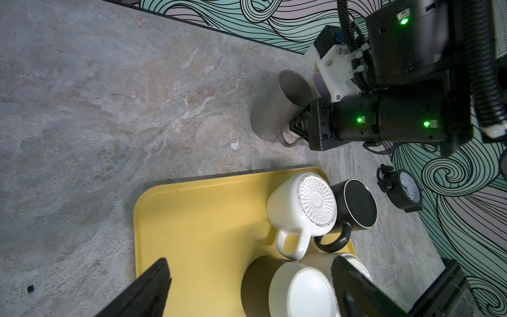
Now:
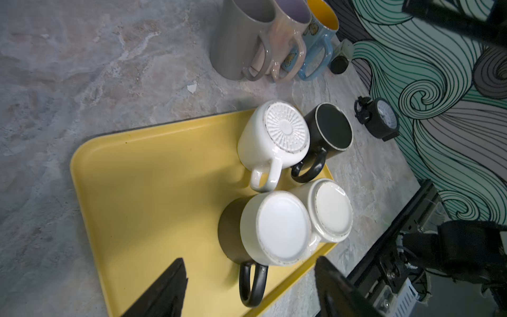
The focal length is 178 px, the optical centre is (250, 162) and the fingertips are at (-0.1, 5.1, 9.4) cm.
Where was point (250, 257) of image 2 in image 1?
out of view
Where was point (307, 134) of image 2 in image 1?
[335, 207]
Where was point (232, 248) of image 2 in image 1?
[255, 310]
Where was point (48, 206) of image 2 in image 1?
[109, 241]
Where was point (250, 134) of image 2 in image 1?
[283, 200]
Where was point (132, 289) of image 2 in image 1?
out of view
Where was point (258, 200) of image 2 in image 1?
[290, 273]
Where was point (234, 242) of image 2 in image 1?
[258, 306]
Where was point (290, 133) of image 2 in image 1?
[320, 206]
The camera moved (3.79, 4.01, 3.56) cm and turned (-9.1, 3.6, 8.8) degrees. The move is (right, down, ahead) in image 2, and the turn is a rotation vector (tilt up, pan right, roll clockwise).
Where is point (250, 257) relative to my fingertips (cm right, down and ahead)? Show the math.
Same point in image 1: out of view, so can't triangulate
Depth by eye: about 20.0 cm
Right of the camera: about 0.1 cm
Down from the camera: about 9.9 cm
Offset = (right, down, depth) - fingertips = (0.1, 9.9, 20.0) - (-0.1, 5.1, 9.4) = (0.2, 4.8, 10.6) cm
Would closing now pinch that exact spot? no
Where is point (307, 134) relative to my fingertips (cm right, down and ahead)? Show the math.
Same point in image 1: (335, 207)
Lens distortion: small, but non-square pixels can throw off triangulation
Depth by eye: about 25.9 cm
Right of the camera: about 8.3 cm
Down from the camera: about -3.9 cm
Offset = (right, down, depth) - fingertips = (8.3, -3.9, 25.9) - (-0.1, 5.1, 9.4) = (8.4, -9.0, 16.5) cm
Would closing now pinch that exact spot? no
